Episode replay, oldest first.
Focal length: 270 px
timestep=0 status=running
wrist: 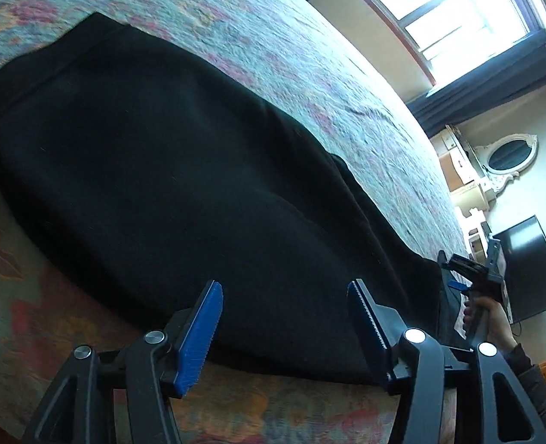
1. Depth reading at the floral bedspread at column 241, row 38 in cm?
33.5 cm
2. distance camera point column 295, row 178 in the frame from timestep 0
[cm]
23.1 cm
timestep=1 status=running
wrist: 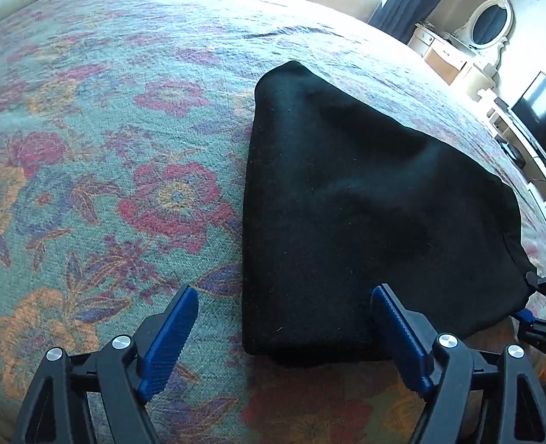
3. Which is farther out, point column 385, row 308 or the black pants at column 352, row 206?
The black pants at column 352, row 206
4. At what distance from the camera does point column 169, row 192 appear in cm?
16.4 cm
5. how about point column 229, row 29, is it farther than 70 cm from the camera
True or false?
False
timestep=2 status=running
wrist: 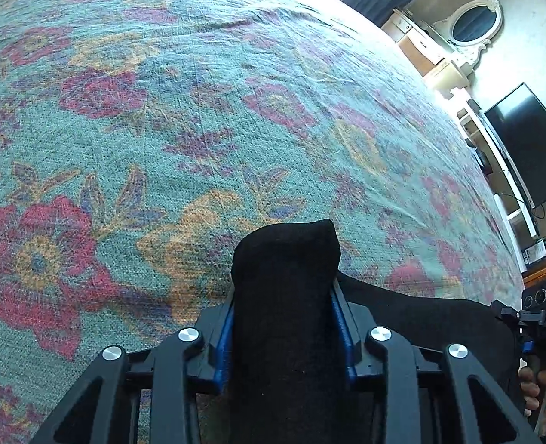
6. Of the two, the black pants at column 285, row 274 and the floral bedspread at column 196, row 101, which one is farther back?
The floral bedspread
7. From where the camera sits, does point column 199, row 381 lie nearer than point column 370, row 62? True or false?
True
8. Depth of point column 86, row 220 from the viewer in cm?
10.0 cm
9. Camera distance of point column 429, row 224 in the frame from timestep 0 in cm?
59.6 cm
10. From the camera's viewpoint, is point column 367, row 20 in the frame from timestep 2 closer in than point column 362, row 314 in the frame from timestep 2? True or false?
False
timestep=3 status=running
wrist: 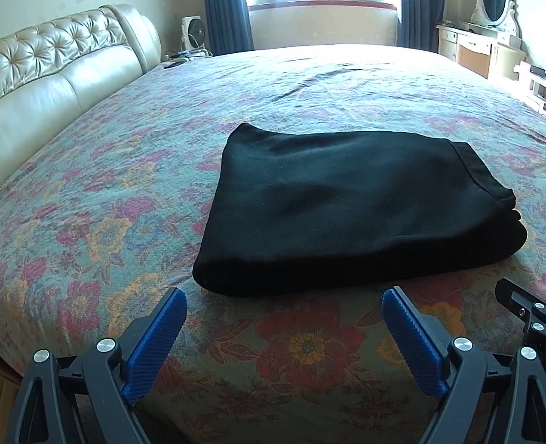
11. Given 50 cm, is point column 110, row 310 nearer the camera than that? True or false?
True
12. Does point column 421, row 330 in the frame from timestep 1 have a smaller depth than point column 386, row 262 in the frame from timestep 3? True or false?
True
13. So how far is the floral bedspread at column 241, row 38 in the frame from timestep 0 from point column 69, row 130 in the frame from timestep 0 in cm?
32.8 cm
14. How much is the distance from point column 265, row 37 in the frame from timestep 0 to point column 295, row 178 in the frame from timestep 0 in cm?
35.2 cm
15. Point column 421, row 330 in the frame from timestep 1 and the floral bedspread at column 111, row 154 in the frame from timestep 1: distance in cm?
21.3 cm
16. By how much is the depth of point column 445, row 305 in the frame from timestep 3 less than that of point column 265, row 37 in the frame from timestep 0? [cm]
22.8 cm
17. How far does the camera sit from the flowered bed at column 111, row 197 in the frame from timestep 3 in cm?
34.8 cm
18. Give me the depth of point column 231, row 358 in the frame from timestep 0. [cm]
14.7 cm
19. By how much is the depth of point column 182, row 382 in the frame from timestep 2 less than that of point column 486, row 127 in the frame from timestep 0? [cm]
237.8 cm
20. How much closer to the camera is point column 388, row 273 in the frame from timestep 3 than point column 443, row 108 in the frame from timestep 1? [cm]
37.9 cm
